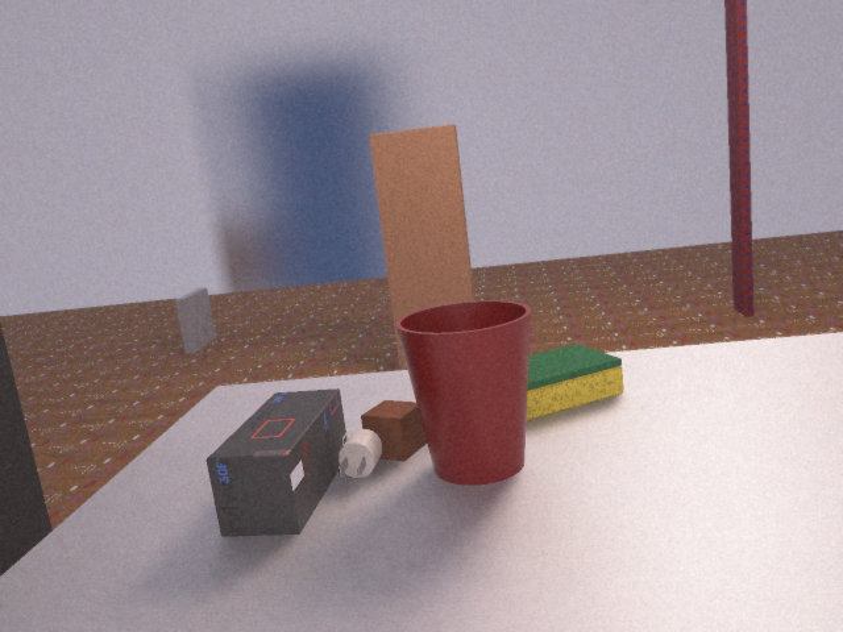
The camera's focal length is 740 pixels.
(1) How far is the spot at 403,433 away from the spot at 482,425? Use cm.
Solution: 8 cm
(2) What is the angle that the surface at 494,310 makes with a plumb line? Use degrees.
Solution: 7°
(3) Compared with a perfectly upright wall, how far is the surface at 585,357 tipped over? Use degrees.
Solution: 90°
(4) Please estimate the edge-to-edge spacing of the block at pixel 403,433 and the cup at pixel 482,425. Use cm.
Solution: 2 cm
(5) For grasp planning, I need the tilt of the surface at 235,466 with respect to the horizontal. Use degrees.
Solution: 90°
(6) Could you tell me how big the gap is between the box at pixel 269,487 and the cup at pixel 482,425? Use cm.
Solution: 6 cm
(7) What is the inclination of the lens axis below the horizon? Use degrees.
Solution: 13°
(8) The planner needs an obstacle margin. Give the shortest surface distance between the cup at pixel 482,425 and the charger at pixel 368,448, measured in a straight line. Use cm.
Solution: 4 cm
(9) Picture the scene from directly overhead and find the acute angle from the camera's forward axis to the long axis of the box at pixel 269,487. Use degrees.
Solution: 11°
